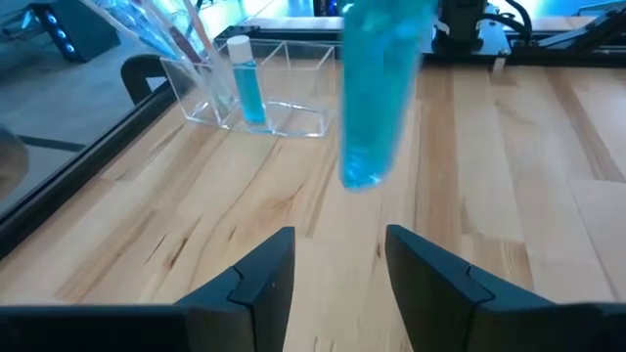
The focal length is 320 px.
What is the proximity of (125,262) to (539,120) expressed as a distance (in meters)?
0.414

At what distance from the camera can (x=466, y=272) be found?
71 mm

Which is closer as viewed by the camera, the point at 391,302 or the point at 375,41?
the point at 375,41

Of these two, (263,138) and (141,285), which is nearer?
(141,285)

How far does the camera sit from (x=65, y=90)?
2433 millimetres

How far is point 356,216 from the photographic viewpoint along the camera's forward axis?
0.858 feet

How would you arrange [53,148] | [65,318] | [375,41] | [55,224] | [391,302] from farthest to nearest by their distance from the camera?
[53,148]
[55,224]
[391,302]
[375,41]
[65,318]

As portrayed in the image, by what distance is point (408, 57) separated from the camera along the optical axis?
3.71 inches

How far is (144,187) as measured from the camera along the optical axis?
312 millimetres

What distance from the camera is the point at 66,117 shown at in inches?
83.87

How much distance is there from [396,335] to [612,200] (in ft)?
0.688

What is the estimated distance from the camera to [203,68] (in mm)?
334

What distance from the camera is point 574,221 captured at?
23.8 centimetres

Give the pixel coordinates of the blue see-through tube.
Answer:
[377, 88]

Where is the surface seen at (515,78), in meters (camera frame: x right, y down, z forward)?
(0.252, -0.126, 0.393)

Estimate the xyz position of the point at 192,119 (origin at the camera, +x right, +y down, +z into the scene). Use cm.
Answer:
(-15.2, -7.3, 39.2)

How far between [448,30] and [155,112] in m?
0.400

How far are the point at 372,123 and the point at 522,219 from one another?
20.6cm
